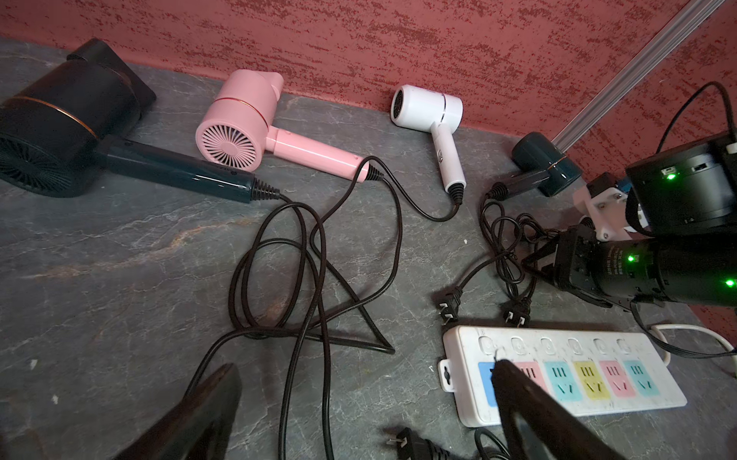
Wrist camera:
<question>Of the black plug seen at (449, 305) or the white power strip, which one would someone be wrong to call the one on the right in this photo?</question>
<answer>the black plug</answer>
<question>If the picture were rotated 270 degrees clockwise, would the black plug appear above or below the white power strip?</question>
<answer>below</answer>
